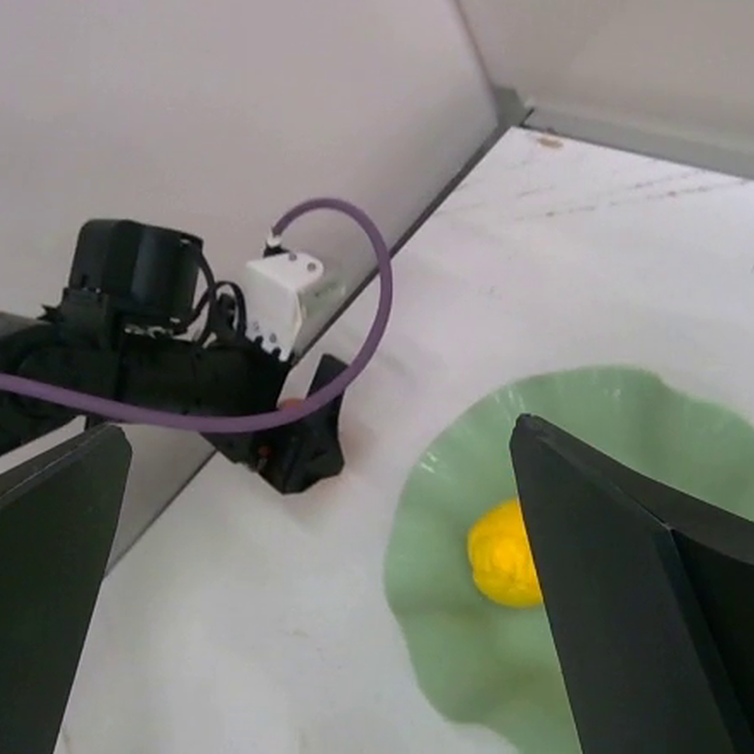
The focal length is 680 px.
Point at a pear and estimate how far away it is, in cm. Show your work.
Location: (504, 554)
Endpoints: (490, 509), (511, 606)
Span in pixels = sqrt((511 - 490)^2 + (606 - 509)^2) = 99 px
Real span: about 5.7 cm
Distance from the camera = focal length * real span / span in pixels = 680 * 5.7 / 99 = 39.2 cm
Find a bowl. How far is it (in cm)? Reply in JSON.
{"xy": [612, 437], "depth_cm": 42.6}
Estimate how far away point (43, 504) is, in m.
0.108
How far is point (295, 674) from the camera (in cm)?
47.6
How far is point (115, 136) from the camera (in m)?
0.543
